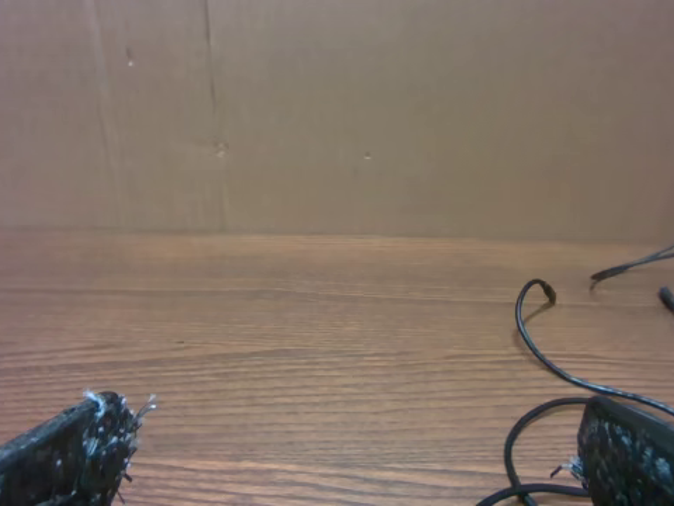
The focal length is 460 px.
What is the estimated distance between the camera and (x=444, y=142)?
58.0 centimetres

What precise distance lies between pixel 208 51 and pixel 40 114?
23.9 centimetres

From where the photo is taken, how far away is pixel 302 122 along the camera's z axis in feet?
1.907

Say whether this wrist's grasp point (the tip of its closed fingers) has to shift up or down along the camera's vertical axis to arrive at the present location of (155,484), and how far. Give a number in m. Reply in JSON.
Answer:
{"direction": "down", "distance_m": 0.111}

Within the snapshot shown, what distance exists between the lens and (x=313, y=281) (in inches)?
20.59

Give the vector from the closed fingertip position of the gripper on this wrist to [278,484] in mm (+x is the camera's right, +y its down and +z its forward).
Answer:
(-41, 112, 195)

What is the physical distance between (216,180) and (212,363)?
0.299m

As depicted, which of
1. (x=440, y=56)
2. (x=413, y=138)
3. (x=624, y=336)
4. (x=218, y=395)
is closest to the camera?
(x=218, y=395)

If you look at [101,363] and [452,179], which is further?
[452,179]

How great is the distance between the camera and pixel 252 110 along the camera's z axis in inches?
22.78

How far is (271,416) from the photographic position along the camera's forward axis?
1.119 ft

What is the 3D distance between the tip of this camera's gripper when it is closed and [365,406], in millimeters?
267

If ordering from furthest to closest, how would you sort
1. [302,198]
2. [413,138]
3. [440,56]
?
[302,198] > [413,138] > [440,56]

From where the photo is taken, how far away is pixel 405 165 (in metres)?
0.596

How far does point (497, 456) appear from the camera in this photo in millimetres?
305

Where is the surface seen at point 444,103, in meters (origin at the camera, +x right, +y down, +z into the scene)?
(0.134, -0.186, 0.560)

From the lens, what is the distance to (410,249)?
597mm

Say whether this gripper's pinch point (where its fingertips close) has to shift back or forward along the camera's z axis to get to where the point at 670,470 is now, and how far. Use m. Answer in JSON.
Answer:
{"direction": "back", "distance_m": 0.028}

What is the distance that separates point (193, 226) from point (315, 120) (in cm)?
23.0

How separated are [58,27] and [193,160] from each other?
211 millimetres

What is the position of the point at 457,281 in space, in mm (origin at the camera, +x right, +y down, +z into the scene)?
(139, 33, 521)

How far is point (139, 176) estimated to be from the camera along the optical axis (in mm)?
624

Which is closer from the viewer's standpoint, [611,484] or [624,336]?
[611,484]

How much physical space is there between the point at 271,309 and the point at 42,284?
266 mm

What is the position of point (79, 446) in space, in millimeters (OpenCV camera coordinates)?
(-44, 33, 79)

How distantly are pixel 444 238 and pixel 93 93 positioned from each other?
1.612 feet

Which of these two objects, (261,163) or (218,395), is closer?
(218,395)
